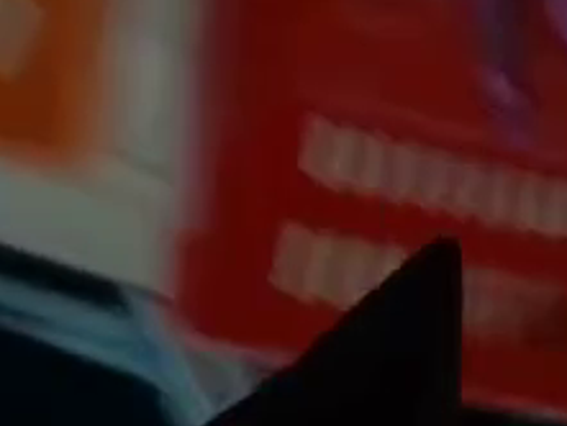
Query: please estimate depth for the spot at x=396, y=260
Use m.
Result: 0.174 metres
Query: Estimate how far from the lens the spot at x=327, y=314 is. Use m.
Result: 0.167 metres
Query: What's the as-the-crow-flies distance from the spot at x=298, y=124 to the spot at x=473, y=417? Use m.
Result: 0.150 metres
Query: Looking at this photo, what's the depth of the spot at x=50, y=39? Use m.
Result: 0.135 metres
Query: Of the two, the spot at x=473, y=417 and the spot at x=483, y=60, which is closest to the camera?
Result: The spot at x=483, y=60
